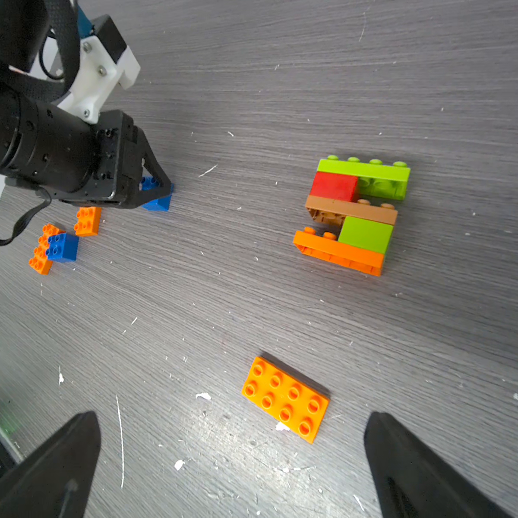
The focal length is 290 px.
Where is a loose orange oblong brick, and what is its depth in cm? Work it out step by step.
Position in the image: (284, 399)
Endpoints: (247, 376), (321, 421)
Apparent size = √((321 - 247)² + (421 - 376)²) = 87 px
True size ≈ 6.4 cm
Distance from the camera = focal length × true size / apparent size = 290 × 6.4 / 87 = 21.3 cm
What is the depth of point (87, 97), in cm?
24.5
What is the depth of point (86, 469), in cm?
9.1
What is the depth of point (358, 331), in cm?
22.0
